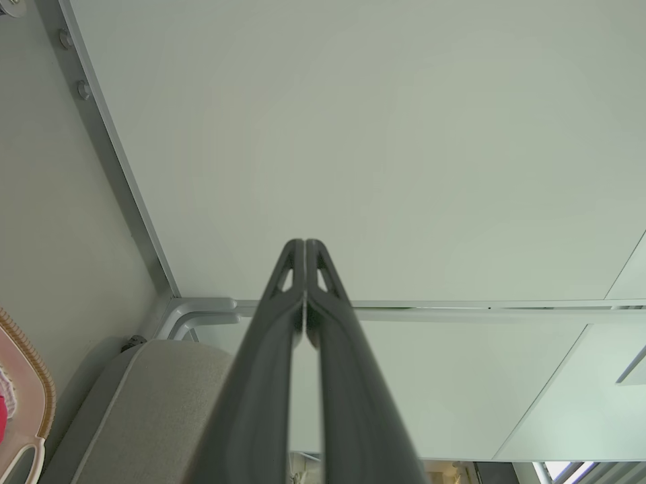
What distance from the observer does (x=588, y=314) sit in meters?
0.832

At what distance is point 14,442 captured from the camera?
1.193 feet

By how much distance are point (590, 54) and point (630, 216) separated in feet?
1.160

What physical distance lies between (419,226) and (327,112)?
12.23 inches

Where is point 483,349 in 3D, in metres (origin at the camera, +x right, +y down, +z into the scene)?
(0.431, 0.288, 0.924)

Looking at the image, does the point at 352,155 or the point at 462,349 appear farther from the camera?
the point at 462,349

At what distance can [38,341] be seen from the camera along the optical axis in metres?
0.518

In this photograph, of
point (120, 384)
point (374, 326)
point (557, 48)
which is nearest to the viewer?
point (557, 48)

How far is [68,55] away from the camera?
1.858ft

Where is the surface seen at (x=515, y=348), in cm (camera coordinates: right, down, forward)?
(51.2, 28.4, 91.9)

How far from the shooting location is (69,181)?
58.4cm

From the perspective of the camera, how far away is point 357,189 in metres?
0.676

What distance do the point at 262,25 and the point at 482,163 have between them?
46.0 centimetres

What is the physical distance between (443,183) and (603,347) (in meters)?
0.687

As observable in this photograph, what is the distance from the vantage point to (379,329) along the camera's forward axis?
889mm

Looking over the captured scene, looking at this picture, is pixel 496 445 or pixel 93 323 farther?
pixel 496 445

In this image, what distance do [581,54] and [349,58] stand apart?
36.0 centimetres

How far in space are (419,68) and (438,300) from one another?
1.800ft

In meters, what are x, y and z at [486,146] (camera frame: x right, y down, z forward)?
(0.295, -0.173, 0.609)

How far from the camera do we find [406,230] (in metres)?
0.731

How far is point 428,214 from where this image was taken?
0.702 meters

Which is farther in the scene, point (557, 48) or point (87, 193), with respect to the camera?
point (87, 193)

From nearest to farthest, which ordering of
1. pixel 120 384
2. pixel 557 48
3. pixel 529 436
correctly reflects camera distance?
pixel 557 48 → pixel 120 384 → pixel 529 436
